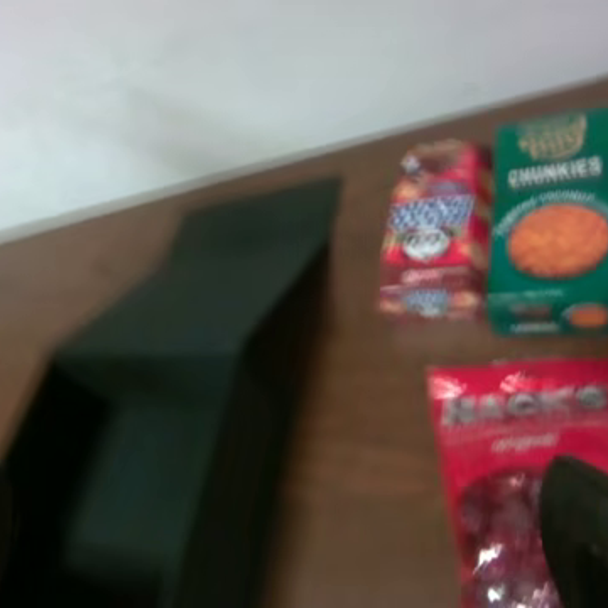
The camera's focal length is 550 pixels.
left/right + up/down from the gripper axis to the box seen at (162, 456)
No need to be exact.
left: 8 cm, down: 22 cm
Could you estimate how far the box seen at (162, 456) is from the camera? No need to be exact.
43 cm
